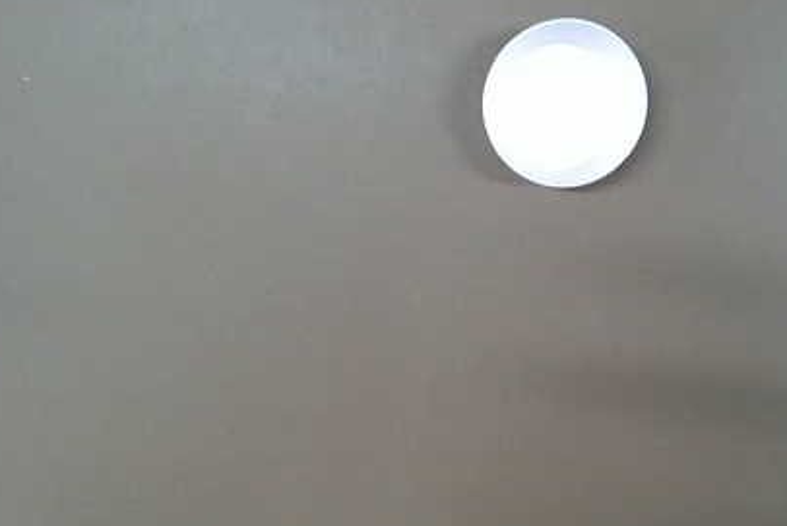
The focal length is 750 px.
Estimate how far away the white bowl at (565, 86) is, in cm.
55.9
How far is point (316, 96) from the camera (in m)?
0.596
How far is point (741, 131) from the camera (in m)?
0.586
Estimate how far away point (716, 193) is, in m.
0.596
